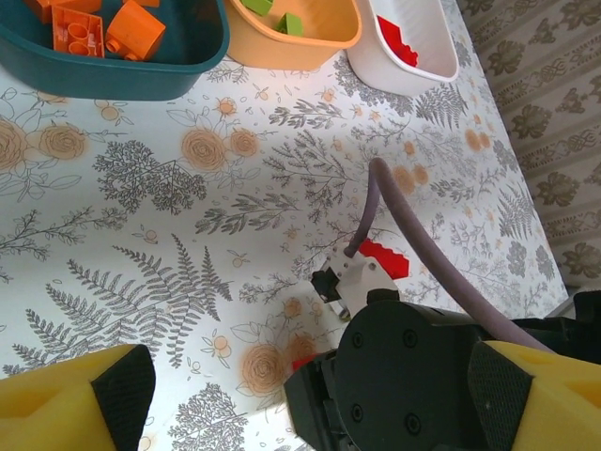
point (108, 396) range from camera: 7.4 centimeters
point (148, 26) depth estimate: 28.7 centimeters
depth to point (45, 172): 25.1 centimeters
